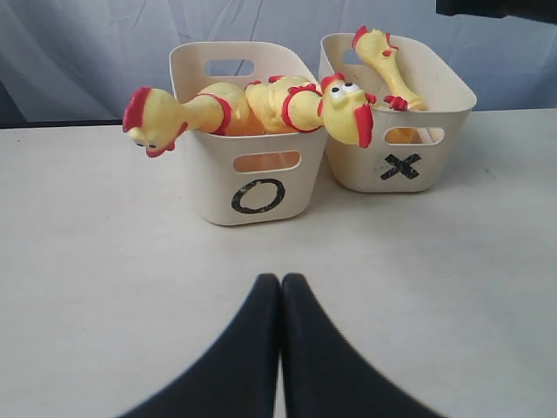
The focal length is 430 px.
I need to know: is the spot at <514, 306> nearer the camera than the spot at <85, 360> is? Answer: Nope
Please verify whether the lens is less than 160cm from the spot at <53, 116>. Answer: Yep
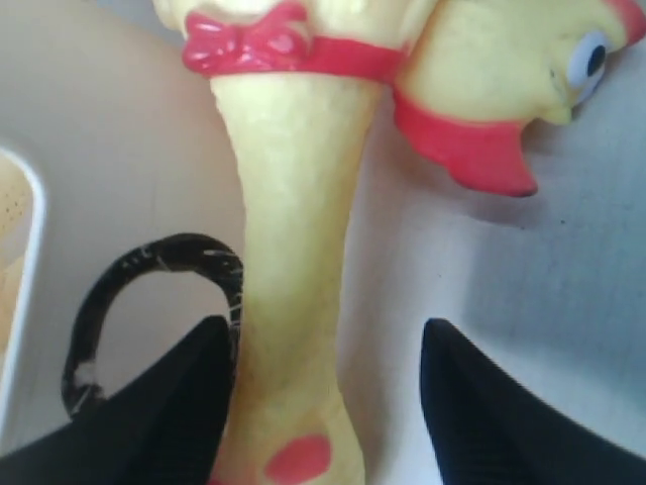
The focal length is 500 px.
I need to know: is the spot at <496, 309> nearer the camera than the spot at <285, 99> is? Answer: Nope
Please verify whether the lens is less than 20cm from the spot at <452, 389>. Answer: Yep
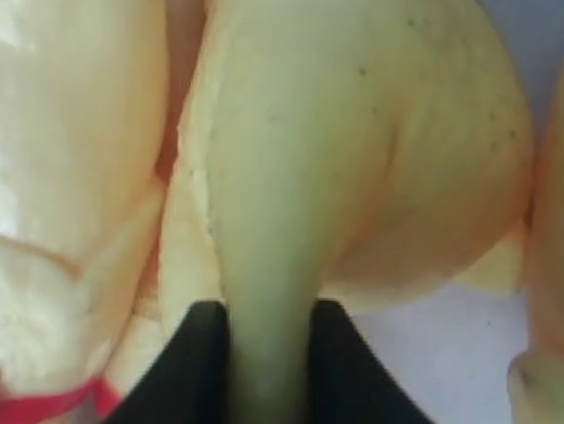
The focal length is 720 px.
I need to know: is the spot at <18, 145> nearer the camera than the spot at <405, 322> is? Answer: Yep
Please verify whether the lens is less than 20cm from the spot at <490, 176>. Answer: Yep
